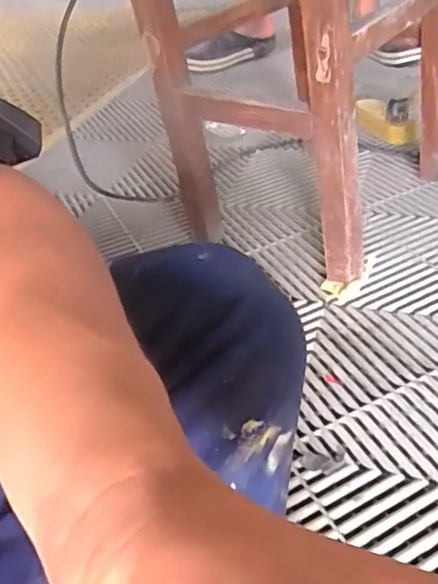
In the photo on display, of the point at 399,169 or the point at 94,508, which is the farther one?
the point at 399,169

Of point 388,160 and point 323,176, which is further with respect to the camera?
point 388,160

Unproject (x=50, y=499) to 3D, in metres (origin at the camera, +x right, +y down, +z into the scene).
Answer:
(-0.044, 0.054, 0.165)

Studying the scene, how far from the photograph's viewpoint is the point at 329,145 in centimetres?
57.2

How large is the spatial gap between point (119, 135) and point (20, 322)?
988 mm

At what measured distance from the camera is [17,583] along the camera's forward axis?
25.5cm

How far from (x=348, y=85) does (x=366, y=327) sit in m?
0.253

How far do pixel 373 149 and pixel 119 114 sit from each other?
1.716 ft

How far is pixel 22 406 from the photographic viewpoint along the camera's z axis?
0.199m

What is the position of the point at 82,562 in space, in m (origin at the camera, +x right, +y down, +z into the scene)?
(-0.031, 0.061, 0.146)

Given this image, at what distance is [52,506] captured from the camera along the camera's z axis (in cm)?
16.3

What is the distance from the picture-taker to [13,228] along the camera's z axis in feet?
0.912

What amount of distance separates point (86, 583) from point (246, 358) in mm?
154

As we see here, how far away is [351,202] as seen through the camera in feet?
2.003

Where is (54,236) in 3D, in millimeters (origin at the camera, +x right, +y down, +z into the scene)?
(-76, -26, 276)

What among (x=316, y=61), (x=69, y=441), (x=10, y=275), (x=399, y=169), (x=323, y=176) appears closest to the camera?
(x=69, y=441)

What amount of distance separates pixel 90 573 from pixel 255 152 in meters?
0.934

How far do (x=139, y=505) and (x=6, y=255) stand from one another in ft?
0.508

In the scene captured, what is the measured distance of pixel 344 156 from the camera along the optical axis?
1.882ft

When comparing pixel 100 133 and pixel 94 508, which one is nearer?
pixel 94 508

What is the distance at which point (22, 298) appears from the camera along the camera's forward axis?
0.232 m

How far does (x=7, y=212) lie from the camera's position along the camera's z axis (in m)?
0.286

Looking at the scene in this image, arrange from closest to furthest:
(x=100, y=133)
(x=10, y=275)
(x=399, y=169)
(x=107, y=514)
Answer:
(x=107, y=514), (x=10, y=275), (x=399, y=169), (x=100, y=133)
